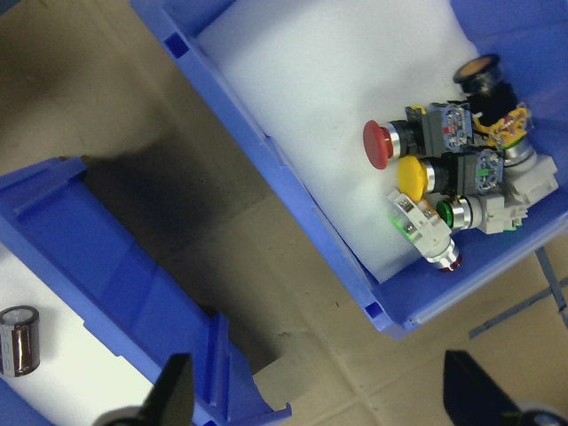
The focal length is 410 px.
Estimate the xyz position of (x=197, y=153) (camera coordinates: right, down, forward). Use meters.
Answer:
(-0.075, -0.049, 0.340)

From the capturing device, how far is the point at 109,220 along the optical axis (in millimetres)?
338

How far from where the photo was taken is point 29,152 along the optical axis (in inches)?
13.00

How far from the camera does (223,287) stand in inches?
14.99

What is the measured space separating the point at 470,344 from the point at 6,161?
0.464 m

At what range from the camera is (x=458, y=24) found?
0.323m

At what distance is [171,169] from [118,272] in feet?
0.324

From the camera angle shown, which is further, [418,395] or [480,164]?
[418,395]

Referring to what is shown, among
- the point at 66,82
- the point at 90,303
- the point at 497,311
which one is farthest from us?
the point at 497,311

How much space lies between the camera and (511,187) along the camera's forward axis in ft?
1.084

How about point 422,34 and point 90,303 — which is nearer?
point 90,303

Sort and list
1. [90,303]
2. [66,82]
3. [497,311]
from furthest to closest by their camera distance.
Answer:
[497,311] > [66,82] > [90,303]

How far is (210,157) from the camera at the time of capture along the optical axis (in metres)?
0.342

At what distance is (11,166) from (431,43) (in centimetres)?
35.2

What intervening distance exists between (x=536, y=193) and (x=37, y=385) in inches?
18.12

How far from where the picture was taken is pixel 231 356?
36.5 cm

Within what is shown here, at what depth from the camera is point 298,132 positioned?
338mm

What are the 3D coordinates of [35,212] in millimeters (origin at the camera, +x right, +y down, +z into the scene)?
(-148, 0, 241)

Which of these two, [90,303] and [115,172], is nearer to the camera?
[90,303]

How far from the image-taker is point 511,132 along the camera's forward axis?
31.6 cm

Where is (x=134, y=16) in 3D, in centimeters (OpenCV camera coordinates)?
(-11.4, -14.7, 30.6)

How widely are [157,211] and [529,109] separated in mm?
311

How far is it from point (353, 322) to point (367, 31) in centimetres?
26.3
